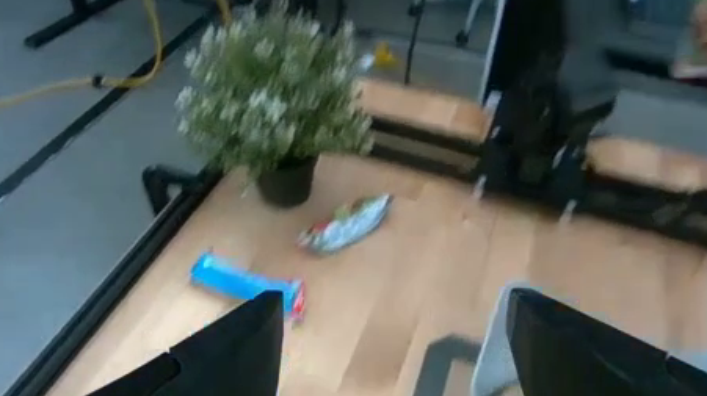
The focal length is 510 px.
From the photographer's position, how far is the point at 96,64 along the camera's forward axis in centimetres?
257.6

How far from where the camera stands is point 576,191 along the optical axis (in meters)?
0.623

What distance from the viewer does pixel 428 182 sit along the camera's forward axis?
665 millimetres

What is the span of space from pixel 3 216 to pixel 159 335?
1702mm

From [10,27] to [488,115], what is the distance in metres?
3.103

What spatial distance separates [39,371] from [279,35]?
15.17 inches

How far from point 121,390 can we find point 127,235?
6.066 ft

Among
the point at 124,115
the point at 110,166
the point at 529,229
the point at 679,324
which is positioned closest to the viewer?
the point at 679,324

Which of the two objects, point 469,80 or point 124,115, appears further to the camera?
point 469,80

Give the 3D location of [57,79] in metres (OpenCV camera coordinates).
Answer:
(-1.467, -0.589, 2.466)

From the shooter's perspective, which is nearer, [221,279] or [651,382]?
[651,382]

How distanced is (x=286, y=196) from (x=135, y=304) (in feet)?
0.669

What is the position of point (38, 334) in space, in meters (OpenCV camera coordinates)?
(-0.945, 0.408, 1.454)

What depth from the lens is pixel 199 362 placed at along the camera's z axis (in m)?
0.070

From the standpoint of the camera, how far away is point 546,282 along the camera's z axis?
556mm

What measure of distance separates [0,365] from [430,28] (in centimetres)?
257.8

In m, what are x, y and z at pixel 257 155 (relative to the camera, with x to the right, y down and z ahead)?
(-0.097, -0.042, 0.511)

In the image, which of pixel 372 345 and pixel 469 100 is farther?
pixel 469 100

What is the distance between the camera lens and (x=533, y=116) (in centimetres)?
58.3

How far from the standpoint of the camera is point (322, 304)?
0.523 meters

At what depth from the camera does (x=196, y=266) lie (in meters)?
0.521

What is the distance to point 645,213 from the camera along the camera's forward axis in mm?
607

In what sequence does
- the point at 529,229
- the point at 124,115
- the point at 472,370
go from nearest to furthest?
the point at 472,370 < the point at 529,229 < the point at 124,115
